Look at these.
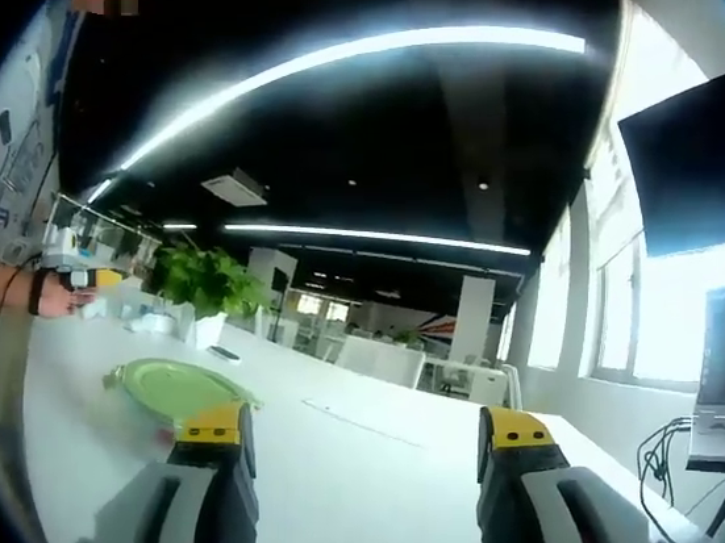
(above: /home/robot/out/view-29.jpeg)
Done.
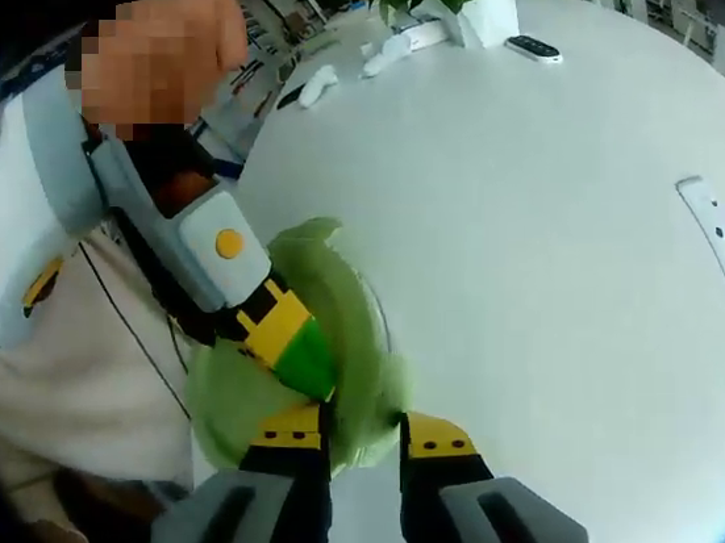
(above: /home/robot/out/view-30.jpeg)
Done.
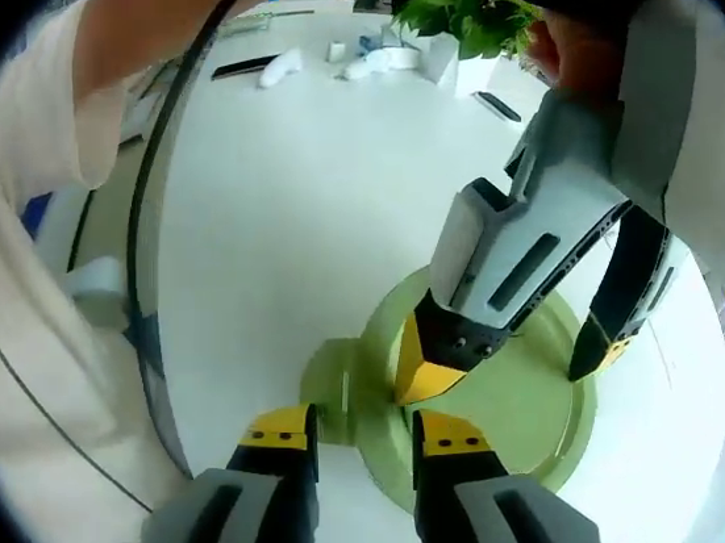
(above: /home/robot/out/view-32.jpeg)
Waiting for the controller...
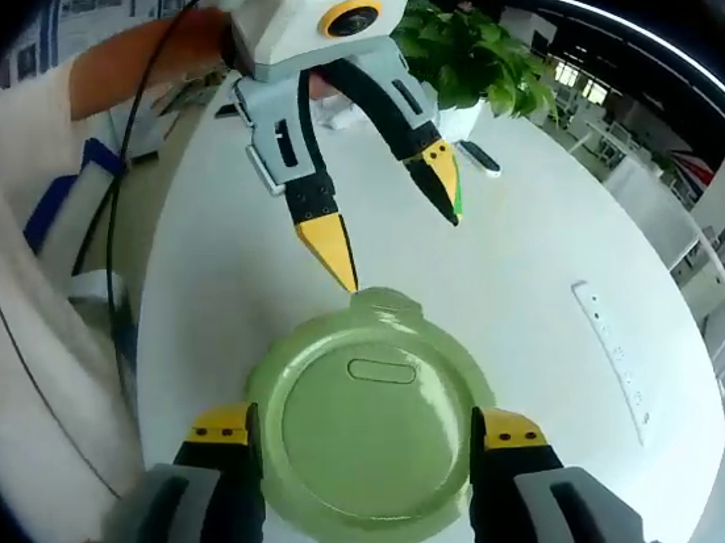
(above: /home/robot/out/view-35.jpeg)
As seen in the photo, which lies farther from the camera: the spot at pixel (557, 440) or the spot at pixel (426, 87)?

the spot at pixel (426, 87)

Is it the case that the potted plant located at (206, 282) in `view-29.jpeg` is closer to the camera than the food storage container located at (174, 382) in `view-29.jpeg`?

no

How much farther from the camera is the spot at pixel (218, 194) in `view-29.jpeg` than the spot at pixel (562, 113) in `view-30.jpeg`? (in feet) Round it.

13 ft

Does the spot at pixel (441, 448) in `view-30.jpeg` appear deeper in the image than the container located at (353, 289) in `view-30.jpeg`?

no

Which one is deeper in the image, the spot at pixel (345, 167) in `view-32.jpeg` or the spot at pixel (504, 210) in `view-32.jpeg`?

the spot at pixel (345, 167) in `view-32.jpeg`

